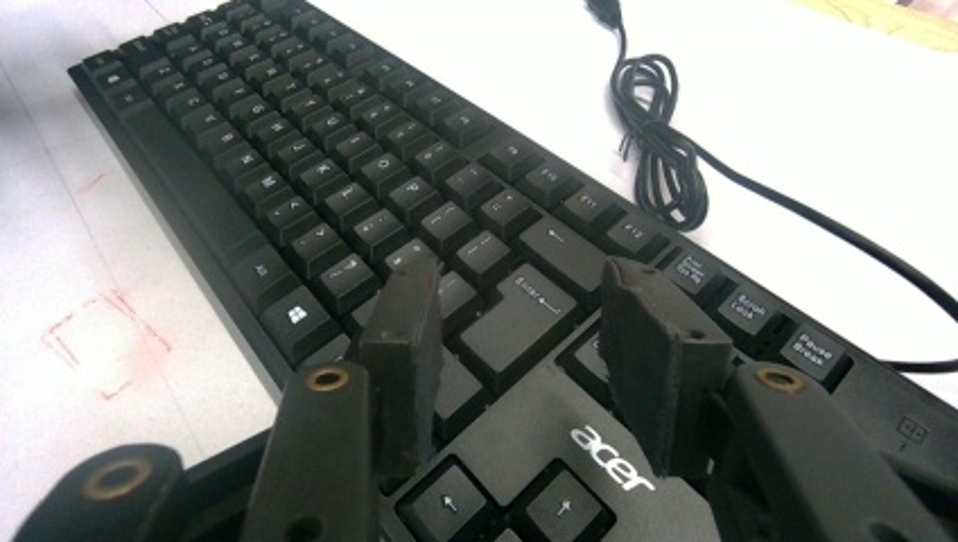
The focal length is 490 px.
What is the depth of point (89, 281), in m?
0.186
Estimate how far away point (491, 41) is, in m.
0.285
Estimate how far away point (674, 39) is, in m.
0.282
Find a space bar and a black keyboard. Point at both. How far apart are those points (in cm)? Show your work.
Space bar: pixel (224, 226), depth ≈ 17.5 cm
Black keyboard: pixel (324, 170), depth ≈ 18.7 cm
Gap across the image ≈ 3.9 cm
Depth gap = 18.7 - 17.5 = 1.2 cm
Total distance = sqrt(gap across the image^2 + depth gap^2) = sqrt(3.9^2 + 1.2^2) = 4.1 cm
